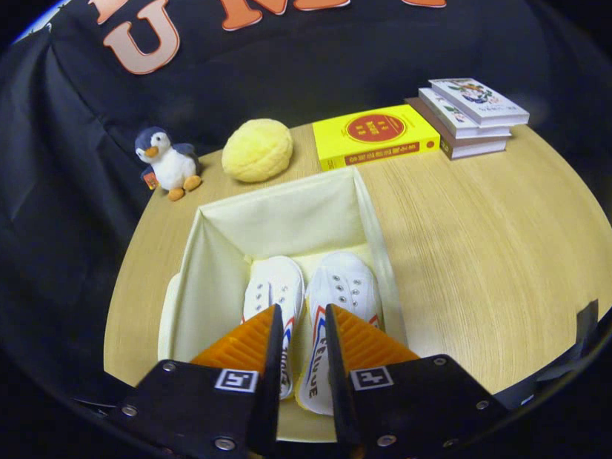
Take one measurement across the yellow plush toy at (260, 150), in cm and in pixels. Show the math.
Actual span ≈ 14.6 cm
Edges: (223, 150), (292, 150)
Apparent span = 292 - 223 = 69 px
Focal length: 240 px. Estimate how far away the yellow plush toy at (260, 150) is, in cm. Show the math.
Distance from the camera = focal length · actual span / apparent span = 240 · 14.6 / 69 = 50.8 cm
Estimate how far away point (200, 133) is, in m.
0.821
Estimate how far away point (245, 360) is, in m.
0.083
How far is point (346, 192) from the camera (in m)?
0.257
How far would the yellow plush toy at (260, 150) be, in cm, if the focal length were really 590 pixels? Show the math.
Distance from the camera = focal length · actual span / apparent span = 590 · 14.6 / 69 = 124.8 cm
